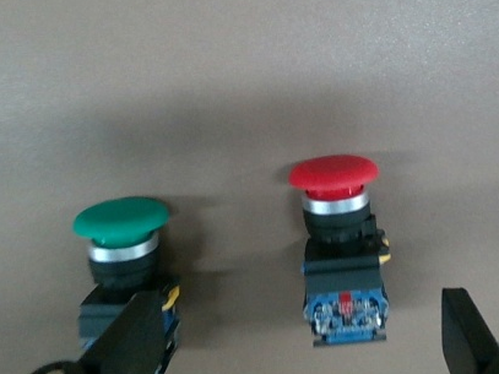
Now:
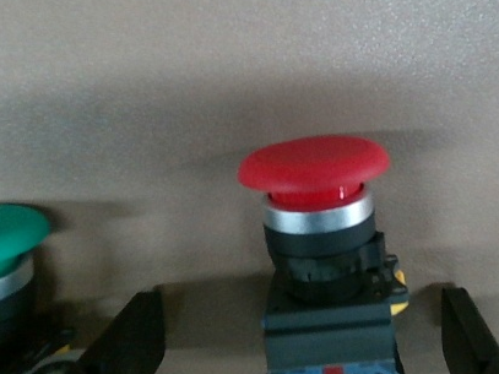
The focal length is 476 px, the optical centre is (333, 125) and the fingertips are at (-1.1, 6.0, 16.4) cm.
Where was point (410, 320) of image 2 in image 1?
[393, 272]
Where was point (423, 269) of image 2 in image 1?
[402, 240]
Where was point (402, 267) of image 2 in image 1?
[387, 237]
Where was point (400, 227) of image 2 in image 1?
[386, 212]
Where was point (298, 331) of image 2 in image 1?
[324, 272]
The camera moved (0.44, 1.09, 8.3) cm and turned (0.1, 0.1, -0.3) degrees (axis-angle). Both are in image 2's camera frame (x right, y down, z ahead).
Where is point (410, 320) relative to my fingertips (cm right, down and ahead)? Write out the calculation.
Match in image 1: (393, 272)
Lens distortion: small
With the camera's turn undone = (393, 272) rotated by (-0.1, -0.1, 0.3) degrees = (391, 273)
Parallax in y = 273 - 320 = -47 px
Pixels from centre = 273 - 125 = 148 px
Depth = (focal length * move down - pixels from centre * move ahead) / parallax = (476 * 1.09 - 148 * 8.3) / (-47) = (518.84 - 1228.4) / (-47) = -709.56 / (-47) = 15.1 cm
Right of the camera = (x - centre x) * depth / focal length = (410 - 333) * 15.1 / 476 = 2.4 cm
Down from the camera = (y - centre y) * depth / focal length = (320 - 125) * 15.1 / 476 = 6.2 cm
From the fingertips = (right, down, depth) - fingertips = (2.4, 6.2, 15.1) - (-1.1, 6.0, 16.4) = (3.5, 0.2, -1.3) cm
If I closed now, would that point be between the fingertips? maybe
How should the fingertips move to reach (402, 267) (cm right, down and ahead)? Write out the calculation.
Match in image 1: (387, 237)
Lens distortion: small
With the camera's turn undone = (387, 237) rotated by (-0.1, -0.1, 0.3) degrees = (386, 238)
Parallax in y = 238 - 267 = -29 px
Pixels from centre = 238 - 125 = 113 px
Depth = (focal length * move down - pixels from centre * move ahead) / parallax = (476 * 1.09 - 113 * 8.3) / (-29) = (518.84 - 937.9) / (-29) = -419.06 / (-29) = 14.5 cm
Right of the camera = (x - centre x) * depth / focal length = (402 - 333) * 14.5 / 476 = 2.1 cm
Down from the camera = (y - centre y) * depth / focal length = (267 - 125) * 14.5 / 476 = 4.3 cm
From the fingertips = (right, down, depth) - fingertips = (2.1, 4.3, 14.5) - (-1.1, 6.0, 16.4) = (3.2, -1.7, -1.9) cm
If I closed now, would that point be between the fingertips? no
